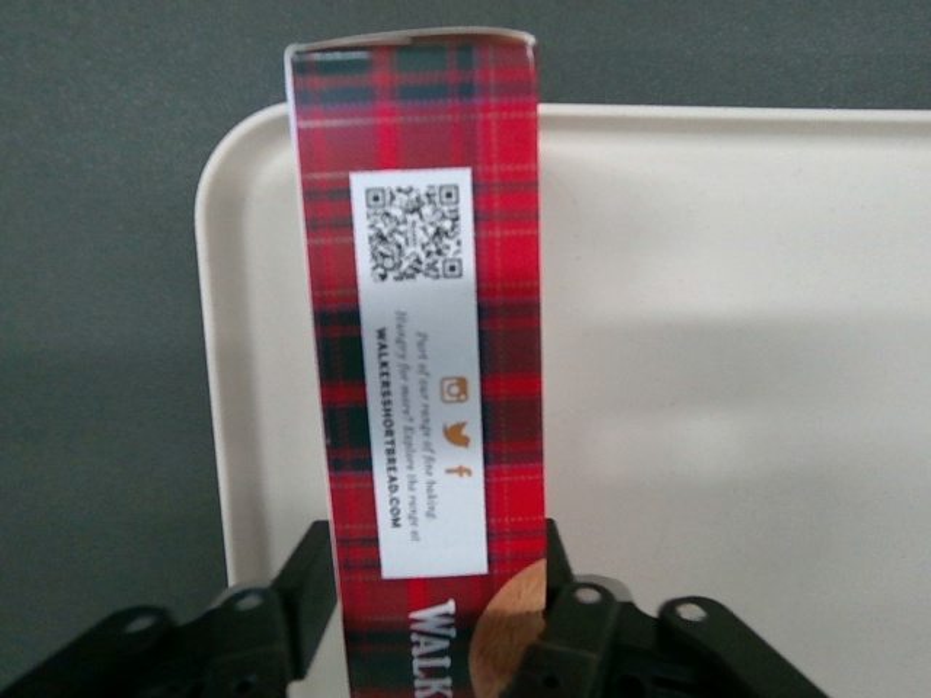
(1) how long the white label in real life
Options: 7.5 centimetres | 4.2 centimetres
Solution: 7.5 centimetres
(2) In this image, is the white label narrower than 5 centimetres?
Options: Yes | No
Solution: Yes
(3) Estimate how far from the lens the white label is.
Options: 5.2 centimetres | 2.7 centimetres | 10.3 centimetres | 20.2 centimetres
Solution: 10.3 centimetres
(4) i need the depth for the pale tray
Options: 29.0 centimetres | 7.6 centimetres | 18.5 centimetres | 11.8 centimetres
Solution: 18.5 centimetres
